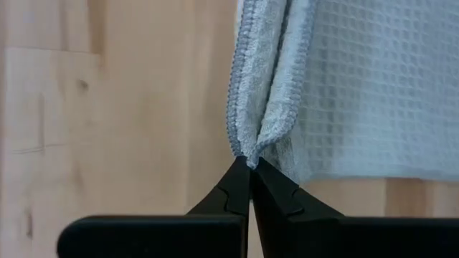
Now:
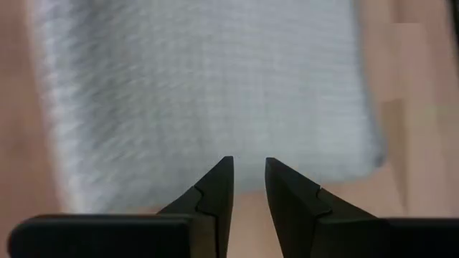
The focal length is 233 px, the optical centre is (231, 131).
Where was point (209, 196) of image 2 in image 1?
on the gripper
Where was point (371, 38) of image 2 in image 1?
out of view
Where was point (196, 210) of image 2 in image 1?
on the gripper
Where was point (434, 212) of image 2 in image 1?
out of view
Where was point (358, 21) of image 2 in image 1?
out of view
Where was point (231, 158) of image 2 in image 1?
on the gripper
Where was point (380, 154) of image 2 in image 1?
out of view
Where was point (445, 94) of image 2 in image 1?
out of view
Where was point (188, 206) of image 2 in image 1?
on the gripper
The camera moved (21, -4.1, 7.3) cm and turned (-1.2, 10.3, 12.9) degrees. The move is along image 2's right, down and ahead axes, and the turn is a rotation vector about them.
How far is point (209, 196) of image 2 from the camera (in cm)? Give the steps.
Same point in image 1: it moves with the camera, so can't triangulate
Estimated depth: about 6.8 cm
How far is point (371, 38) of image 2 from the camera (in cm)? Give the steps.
Same point in image 1: out of view, so can't triangulate
Estimated depth: about 20.1 cm
